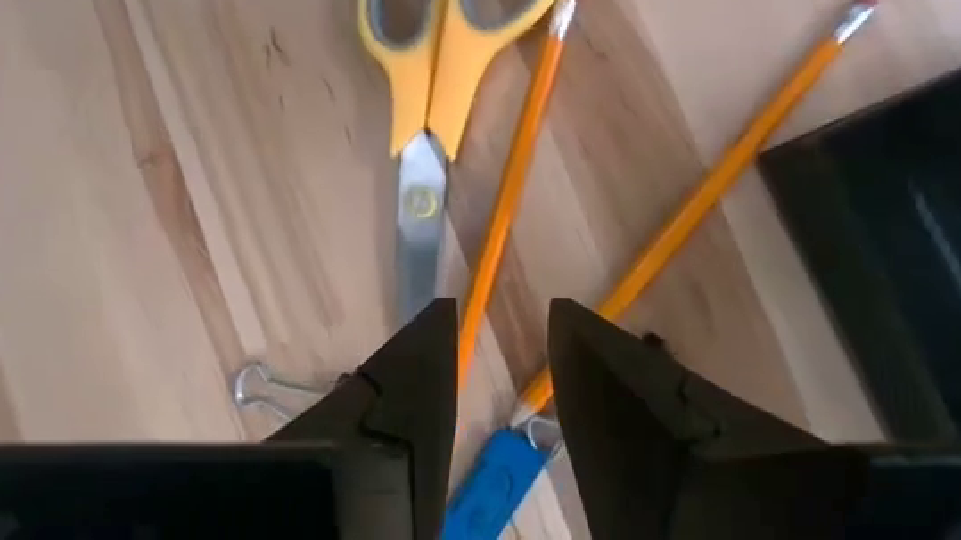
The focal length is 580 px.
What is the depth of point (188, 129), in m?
0.21
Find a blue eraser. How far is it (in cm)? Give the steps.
Location: (496, 478)
Endpoints: (467, 475), (519, 507)
Size in pixels = √((519 − 467)² + (507 − 475)²) = 61 px
True size ≈ 1.9 cm
Depth = focal length × true size ÷ size in pixels = 580 × 1.9 ÷ 61 = 18.1 cm
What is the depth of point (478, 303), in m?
0.19
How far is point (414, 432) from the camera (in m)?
0.06
